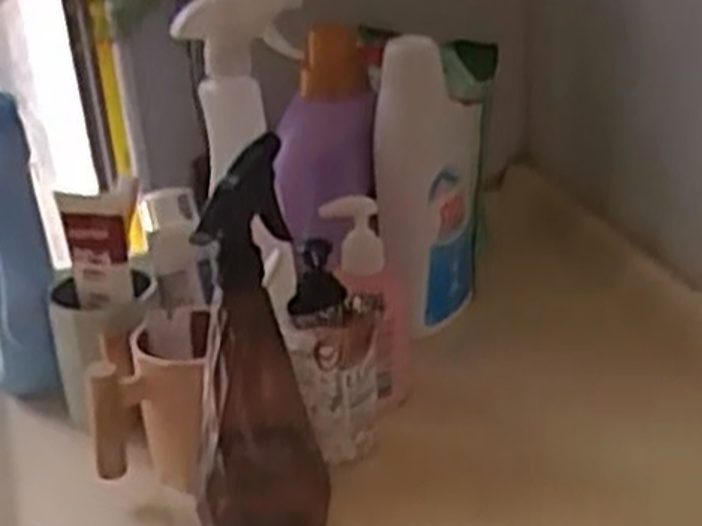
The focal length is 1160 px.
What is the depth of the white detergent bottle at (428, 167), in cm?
93.5
